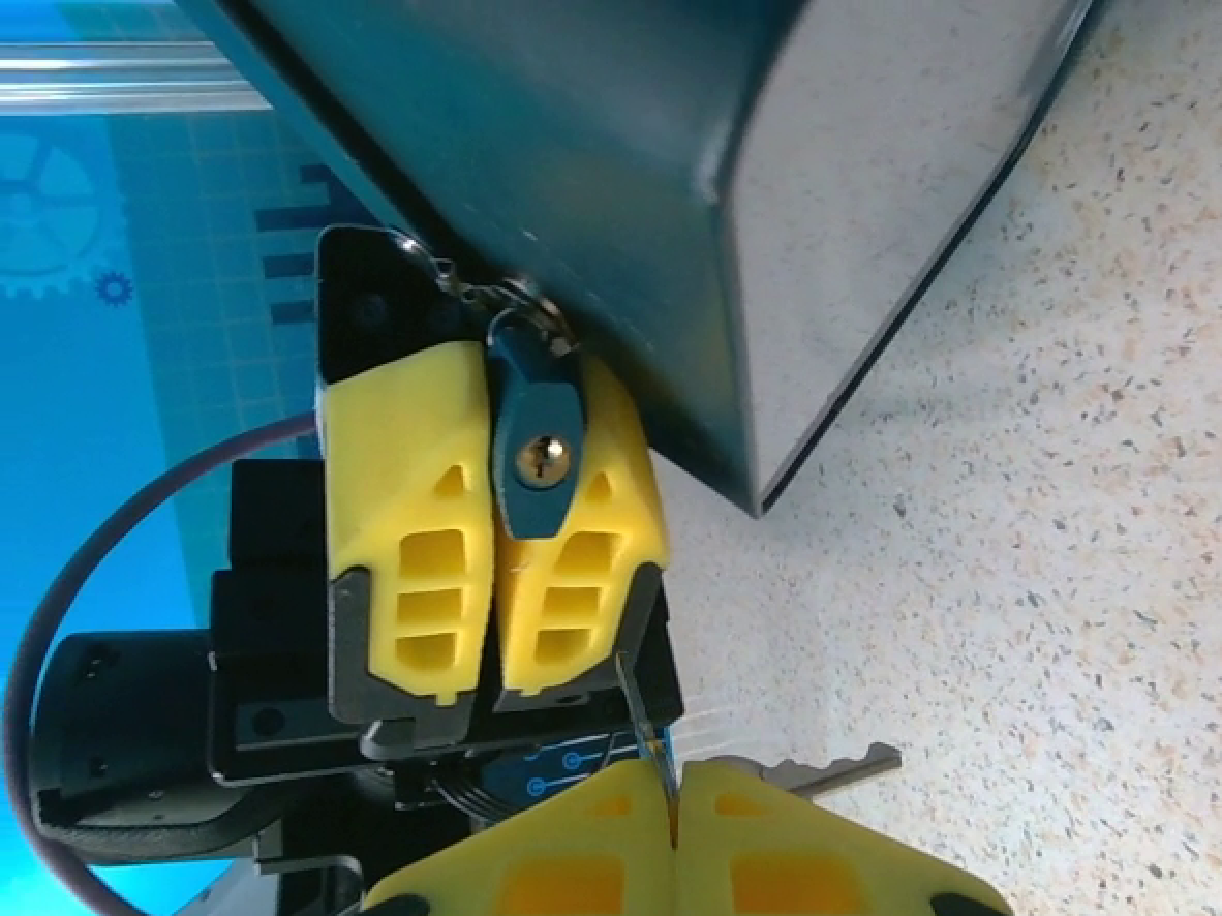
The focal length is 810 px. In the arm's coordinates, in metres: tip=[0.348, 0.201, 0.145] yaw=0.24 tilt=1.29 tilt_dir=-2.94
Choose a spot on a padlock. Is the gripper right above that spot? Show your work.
Padlock: pixel (540, 443)
Spot straight below the gripper: right of the picture
Error right in the picture ≈ -0.043 m
Error up in the picture ≈ 0.029 m
Picture right, in the arm's axes = (cos(yaw), sin(yaw)) = (cos(0.24), sin(0.24)) = (0.971, 0.238)
Picture up, in the arm's axes = (-sin(yaw), cos(yaw)) = (-0.238, 0.971)
Move = error right · picture right + error up · picture up = -0.043 · (0.971, 0.238) + 0.029 · (-0.238, 0.971) = (-0.049, 0.018) m
Target = tip + move = (0.348, 0.201) + (-0.049, 0.018) = (0.299, 0.219) m
Distance to move = √((-0.049)² + 0.018²) = 0.052 m
Lined up (within 0.02 m)? 0.052 ≥ 0.02, so no
